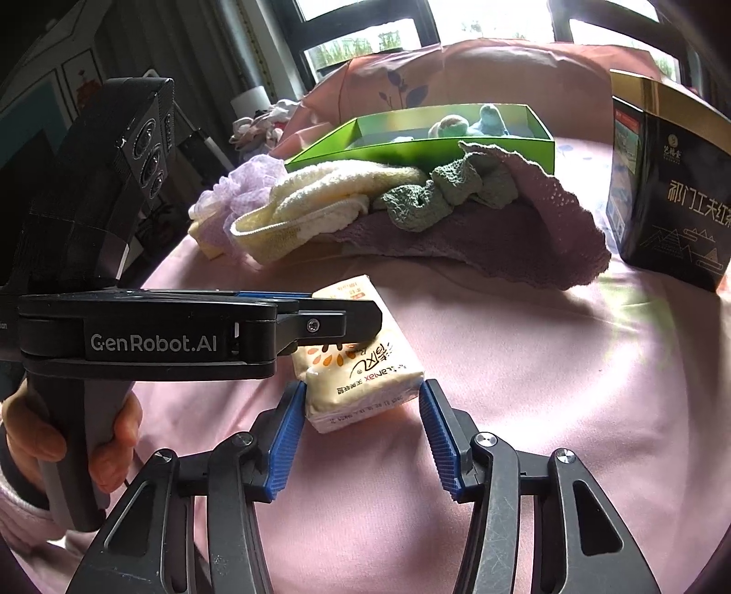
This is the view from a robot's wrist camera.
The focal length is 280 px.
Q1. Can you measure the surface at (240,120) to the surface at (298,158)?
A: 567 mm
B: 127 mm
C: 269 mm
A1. A

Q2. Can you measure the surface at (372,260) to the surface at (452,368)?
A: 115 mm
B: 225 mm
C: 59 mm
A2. A

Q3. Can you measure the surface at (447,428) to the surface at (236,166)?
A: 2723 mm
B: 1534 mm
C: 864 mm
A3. B

